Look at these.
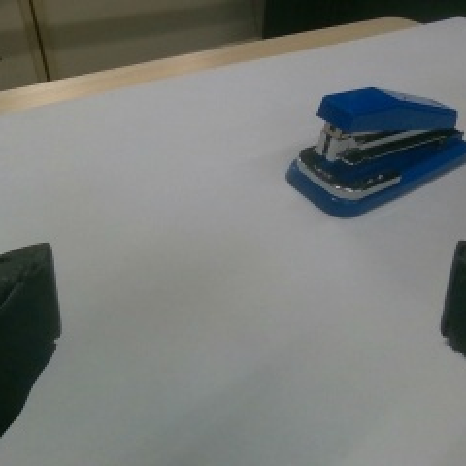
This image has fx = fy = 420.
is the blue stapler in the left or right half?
Right.
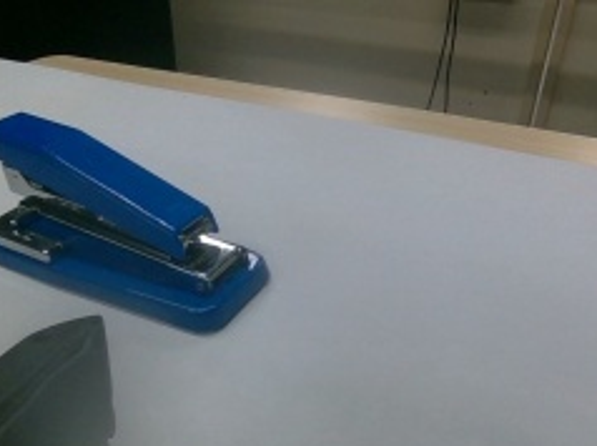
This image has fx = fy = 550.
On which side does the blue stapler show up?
Left.
